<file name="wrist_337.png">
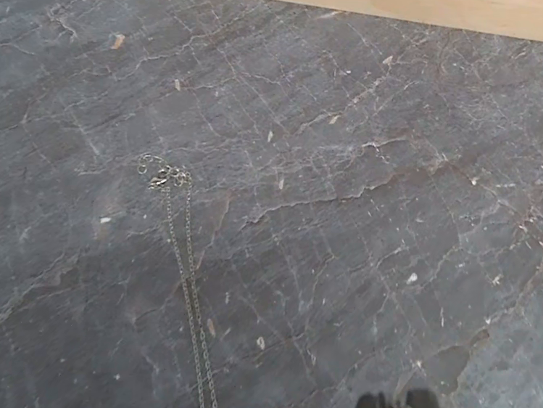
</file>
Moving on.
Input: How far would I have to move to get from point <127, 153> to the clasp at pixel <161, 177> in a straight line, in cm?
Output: 2.1
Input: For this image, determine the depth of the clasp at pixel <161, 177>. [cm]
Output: 24.4
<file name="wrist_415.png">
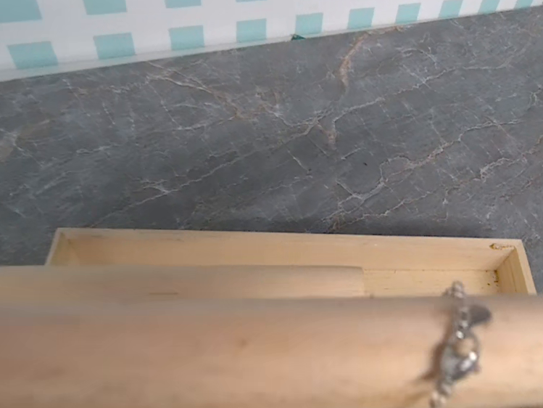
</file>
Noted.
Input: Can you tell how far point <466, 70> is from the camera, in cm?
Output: 46.9
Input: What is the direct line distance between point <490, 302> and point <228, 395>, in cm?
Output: 4.5
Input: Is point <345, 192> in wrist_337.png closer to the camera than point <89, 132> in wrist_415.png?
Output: Yep.
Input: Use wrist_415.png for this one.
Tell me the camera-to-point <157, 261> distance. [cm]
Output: 32.9
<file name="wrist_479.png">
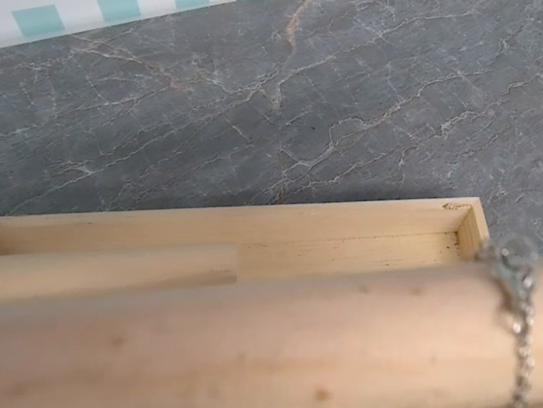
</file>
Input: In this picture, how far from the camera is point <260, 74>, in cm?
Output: 40.3
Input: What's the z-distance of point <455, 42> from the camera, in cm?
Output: 42.5
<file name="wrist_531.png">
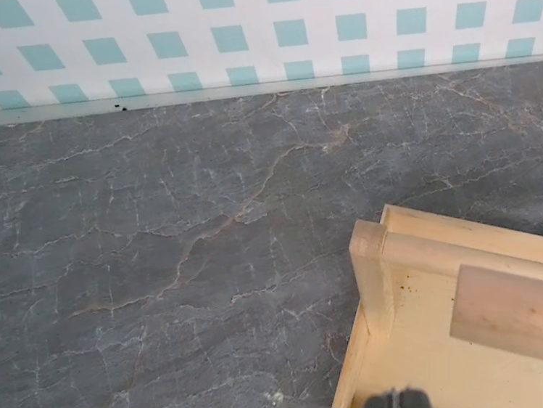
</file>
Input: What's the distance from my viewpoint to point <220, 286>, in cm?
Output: 40.7
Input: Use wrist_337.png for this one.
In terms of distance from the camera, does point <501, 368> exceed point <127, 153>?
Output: Nope.
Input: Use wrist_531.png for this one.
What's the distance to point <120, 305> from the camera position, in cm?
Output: 42.0
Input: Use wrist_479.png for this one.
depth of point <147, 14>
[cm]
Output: 46.6
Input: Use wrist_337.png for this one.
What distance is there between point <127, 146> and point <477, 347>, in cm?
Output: 18.5
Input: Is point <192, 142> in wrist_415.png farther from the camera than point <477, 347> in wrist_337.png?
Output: Yep.
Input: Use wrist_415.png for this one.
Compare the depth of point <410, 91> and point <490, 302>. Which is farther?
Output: point <410, 91>
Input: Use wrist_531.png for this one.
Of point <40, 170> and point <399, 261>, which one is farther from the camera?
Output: point <40, 170>
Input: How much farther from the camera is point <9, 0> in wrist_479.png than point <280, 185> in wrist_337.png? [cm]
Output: 18.2
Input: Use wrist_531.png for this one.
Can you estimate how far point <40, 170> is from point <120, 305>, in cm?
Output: 16.2
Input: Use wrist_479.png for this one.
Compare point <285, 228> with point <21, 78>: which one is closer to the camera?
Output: point <285, 228>
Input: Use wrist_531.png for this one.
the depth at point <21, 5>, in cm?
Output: 47.2
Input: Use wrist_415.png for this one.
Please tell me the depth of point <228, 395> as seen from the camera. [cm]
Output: 7.5
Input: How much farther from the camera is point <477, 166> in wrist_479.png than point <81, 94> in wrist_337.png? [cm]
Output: 10.0
